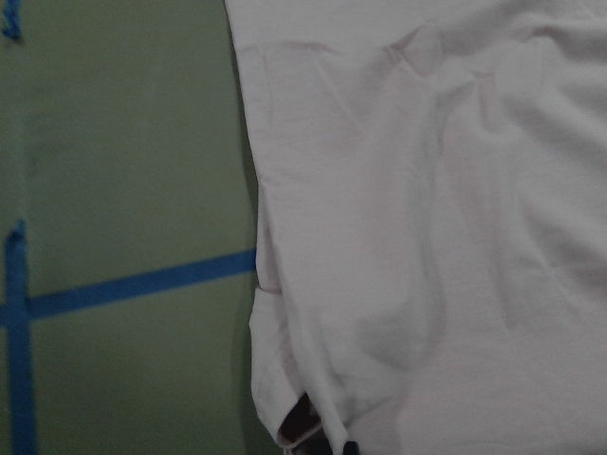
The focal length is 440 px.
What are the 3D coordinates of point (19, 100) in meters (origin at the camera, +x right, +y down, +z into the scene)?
(-0.142, -0.064, 0.218)

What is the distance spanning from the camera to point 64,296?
19.0 cm

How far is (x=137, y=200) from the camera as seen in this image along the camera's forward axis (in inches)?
8.13

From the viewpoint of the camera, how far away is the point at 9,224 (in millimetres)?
197

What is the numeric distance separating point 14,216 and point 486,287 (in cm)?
21.6

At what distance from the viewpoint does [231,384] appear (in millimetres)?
183

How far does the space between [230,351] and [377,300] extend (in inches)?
2.60

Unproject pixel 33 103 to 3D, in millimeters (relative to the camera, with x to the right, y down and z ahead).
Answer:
(-135, -63, 219)

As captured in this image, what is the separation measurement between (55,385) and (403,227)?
0.535 feet

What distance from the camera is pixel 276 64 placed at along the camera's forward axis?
0.763 feet

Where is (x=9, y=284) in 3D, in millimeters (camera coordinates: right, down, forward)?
(-127, 24, 190)

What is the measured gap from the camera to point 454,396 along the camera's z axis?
185 mm

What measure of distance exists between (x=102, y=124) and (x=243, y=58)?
7.9 centimetres

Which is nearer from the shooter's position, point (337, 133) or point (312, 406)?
point (312, 406)

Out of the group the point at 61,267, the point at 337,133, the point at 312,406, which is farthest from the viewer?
the point at 337,133

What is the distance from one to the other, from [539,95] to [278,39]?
0.14 metres

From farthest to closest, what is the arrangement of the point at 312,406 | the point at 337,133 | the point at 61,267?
the point at 337,133 > the point at 61,267 > the point at 312,406

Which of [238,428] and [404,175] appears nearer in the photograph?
[238,428]

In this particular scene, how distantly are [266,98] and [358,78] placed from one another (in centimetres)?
5.0

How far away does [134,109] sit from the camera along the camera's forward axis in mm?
221

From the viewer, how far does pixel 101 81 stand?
225 millimetres

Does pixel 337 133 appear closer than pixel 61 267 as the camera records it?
No

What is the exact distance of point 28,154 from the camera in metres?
0.21
